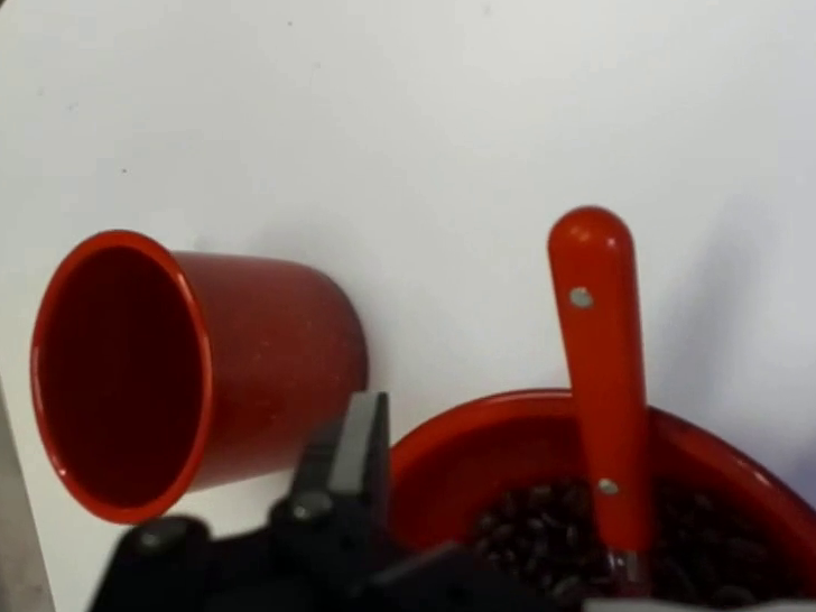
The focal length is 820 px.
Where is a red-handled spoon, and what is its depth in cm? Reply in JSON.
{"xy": [608, 373], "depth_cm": 18.4}
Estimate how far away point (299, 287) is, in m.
0.29
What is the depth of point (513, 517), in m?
0.27
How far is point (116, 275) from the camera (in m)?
0.28
